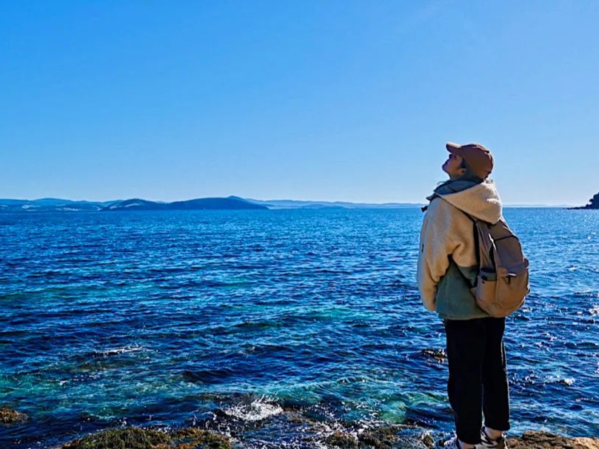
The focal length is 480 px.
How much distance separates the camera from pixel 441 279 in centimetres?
474

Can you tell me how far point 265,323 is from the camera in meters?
15.5

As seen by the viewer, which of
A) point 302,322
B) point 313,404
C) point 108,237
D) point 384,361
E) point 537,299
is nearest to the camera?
point 313,404

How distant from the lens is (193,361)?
1183cm

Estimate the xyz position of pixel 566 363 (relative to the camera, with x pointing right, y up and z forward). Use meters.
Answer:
(6.41, -3.35, 11.05)

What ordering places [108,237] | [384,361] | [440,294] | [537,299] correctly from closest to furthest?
[440,294] → [384,361] → [537,299] → [108,237]

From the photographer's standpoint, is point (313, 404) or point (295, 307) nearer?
point (313, 404)

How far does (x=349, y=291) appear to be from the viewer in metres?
21.7

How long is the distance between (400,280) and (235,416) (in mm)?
17516

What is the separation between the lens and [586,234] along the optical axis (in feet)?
208

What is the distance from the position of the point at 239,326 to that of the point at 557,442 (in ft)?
34.5

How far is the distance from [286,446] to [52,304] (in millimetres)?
15589

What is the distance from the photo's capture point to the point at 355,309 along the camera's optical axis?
17.6 meters

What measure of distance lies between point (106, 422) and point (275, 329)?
273 inches

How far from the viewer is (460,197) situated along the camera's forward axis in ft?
14.7

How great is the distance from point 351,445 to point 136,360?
6.89 m

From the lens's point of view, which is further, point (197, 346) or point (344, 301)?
point (344, 301)

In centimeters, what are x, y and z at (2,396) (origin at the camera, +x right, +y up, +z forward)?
(-584, -339, 987)

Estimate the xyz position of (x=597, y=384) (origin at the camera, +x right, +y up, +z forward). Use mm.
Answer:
(6336, -3400, 9720)

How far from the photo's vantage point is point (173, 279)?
2555 cm

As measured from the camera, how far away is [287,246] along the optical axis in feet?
155

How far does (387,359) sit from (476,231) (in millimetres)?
7751

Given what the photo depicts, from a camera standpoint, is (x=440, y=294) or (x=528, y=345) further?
(x=528, y=345)
